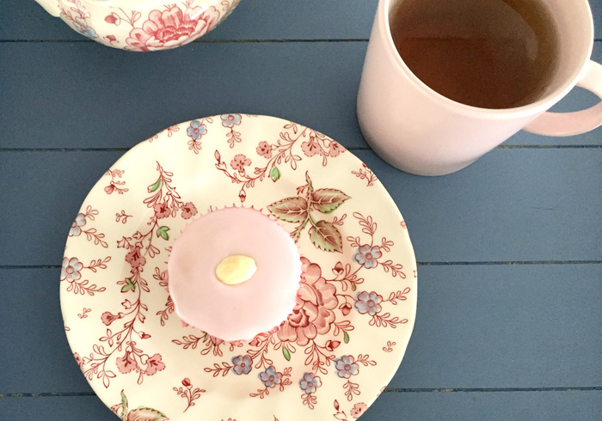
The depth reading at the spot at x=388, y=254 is 15 in.
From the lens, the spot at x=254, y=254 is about 15 in away.
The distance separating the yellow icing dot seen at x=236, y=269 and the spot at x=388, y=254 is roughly 3 in.
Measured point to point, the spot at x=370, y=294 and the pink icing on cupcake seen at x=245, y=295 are 3 in apart.
